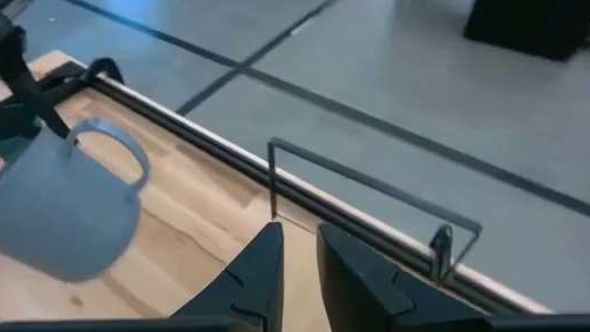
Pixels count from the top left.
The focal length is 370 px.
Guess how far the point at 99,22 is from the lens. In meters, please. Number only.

2.668

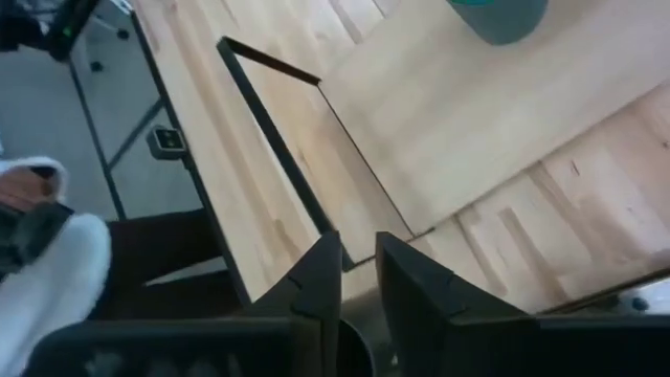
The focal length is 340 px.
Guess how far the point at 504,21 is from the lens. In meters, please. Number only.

0.233

